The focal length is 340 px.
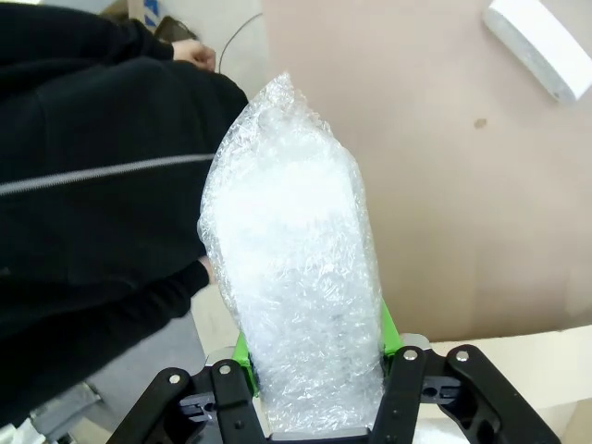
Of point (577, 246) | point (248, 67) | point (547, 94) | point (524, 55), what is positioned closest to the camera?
point (524, 55)

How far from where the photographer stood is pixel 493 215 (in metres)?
0.35

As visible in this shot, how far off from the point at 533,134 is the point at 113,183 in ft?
1.54

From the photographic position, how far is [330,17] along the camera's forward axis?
1.171ft

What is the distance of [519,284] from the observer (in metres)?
0.36

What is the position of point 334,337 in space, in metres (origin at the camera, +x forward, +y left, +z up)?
(0.108, -0.013, -0.038)

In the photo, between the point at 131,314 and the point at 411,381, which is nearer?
the point at 411,381

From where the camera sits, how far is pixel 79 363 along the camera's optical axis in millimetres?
334

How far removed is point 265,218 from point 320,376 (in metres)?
0.06

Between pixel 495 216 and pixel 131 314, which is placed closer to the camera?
pixel 495 216

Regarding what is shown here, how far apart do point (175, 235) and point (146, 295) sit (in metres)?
0.12

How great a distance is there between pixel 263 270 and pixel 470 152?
0.34 meters

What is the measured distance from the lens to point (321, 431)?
0.12 meters

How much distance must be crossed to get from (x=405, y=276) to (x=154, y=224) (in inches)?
12.46

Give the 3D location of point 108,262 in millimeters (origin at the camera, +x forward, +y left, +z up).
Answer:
(327, 205, -41)

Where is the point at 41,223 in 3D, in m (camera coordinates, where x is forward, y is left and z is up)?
(0.239, 0.227, 0.002)

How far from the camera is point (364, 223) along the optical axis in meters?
0.10

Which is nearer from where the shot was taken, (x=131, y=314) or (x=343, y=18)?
(x=343, y=18)

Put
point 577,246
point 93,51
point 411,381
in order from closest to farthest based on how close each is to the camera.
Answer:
point 411,381 < point 577,246 < point 93,51

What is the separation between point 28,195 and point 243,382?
0.855 feet

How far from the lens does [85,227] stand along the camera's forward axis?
0.931 ft

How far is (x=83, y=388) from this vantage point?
2.65m

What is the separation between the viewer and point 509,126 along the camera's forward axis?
1.053 feet
